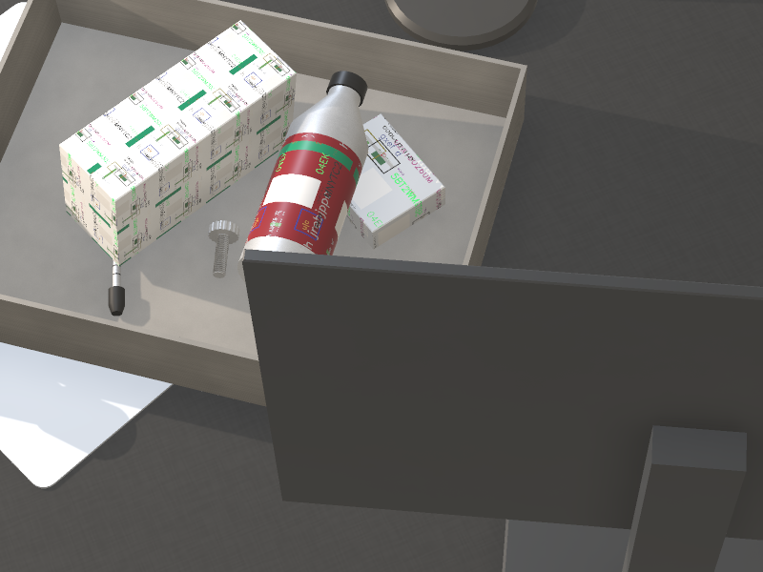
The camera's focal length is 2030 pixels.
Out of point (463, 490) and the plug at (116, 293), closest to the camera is point (463, 490).
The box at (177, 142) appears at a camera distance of 151 centimetres.
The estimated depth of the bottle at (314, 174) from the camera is 151 centimetres.
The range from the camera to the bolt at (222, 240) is 157 centimetres.
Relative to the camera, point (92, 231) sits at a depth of 157 centimetres.
